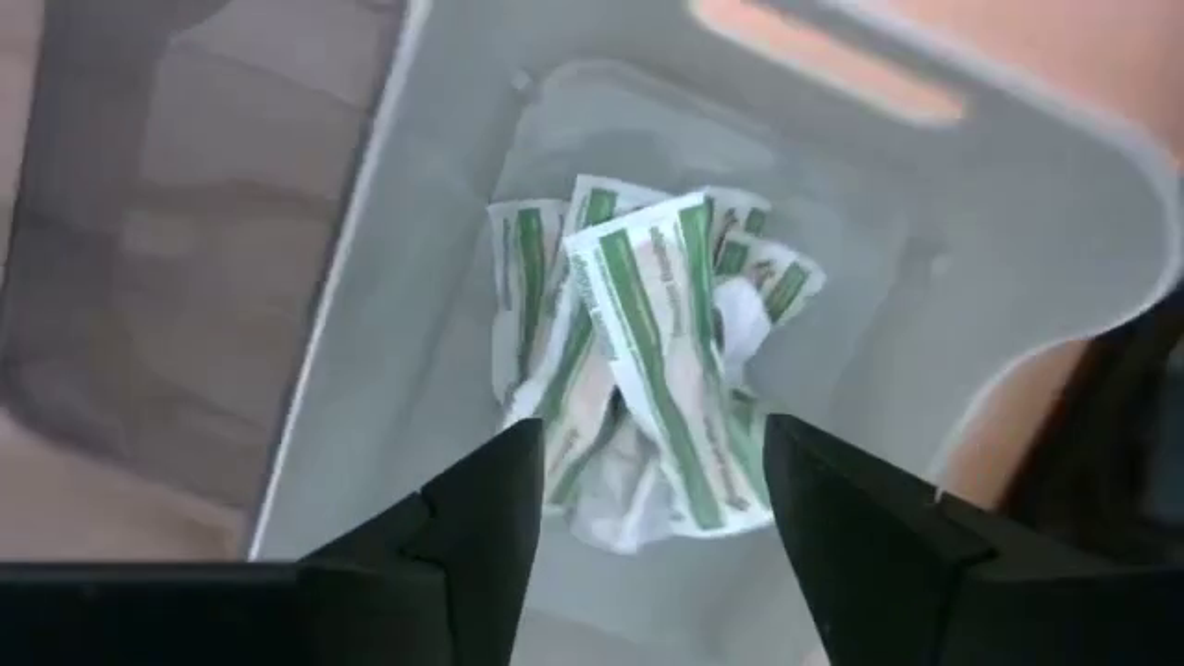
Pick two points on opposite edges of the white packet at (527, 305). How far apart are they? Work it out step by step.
Physical size ≈ 5.1 cm
Endpoints: (527, 200), (527, 374)
Size in the image = 374 − 200 = 174 px
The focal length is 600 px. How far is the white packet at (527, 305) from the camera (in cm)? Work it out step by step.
Depth = focal length × physical size ÷ size in the image = 600 × 5.1 ÷ 174 = 17.6 cm
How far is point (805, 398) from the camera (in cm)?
19.2
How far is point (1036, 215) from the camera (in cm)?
17.8
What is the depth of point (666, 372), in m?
0.146
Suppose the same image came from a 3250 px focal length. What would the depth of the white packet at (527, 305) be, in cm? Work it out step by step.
Depth = focal length × physical size ÷ size in the image = 3250 × 5.1 ÷ 174 = 95.3 cm
